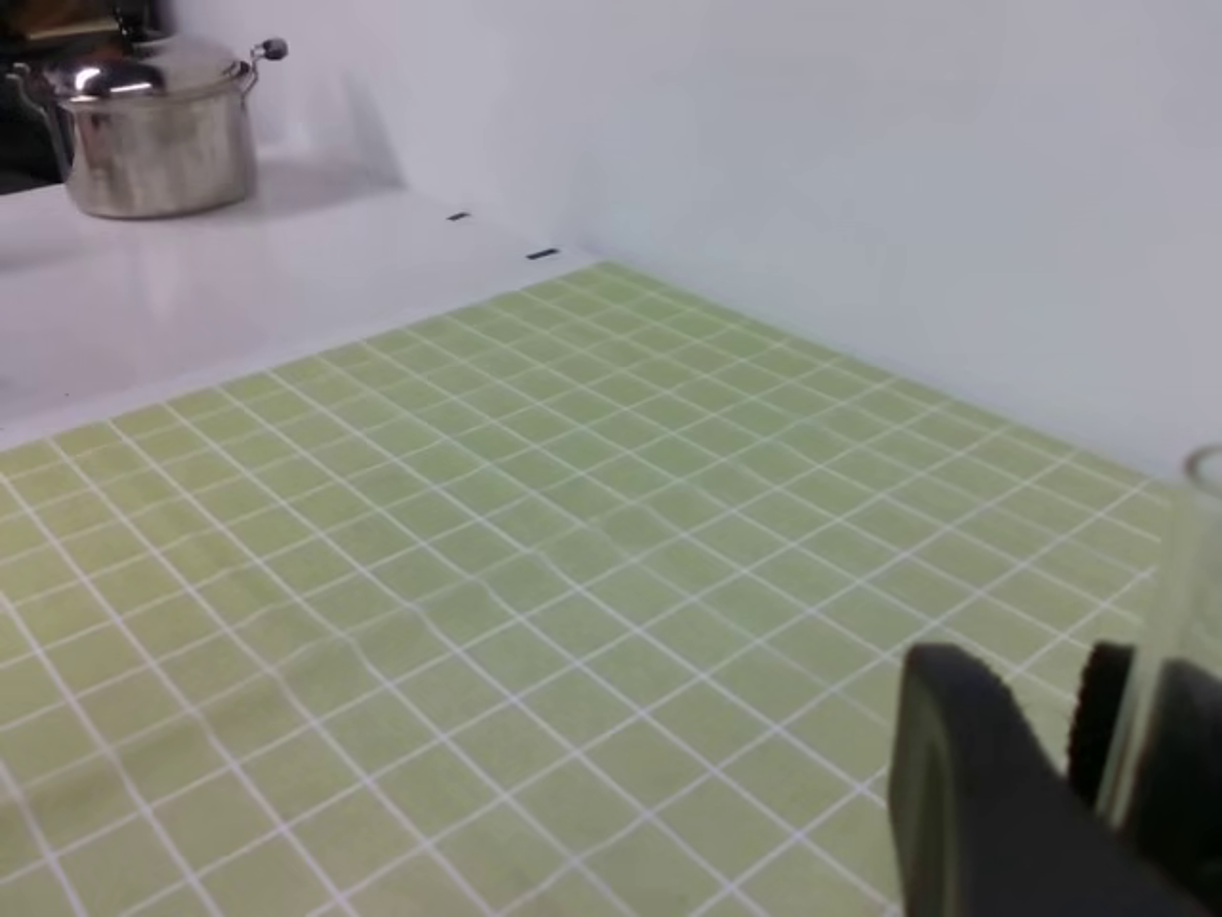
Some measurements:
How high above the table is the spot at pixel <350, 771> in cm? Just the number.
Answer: 0.0
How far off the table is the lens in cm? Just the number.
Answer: 35.7
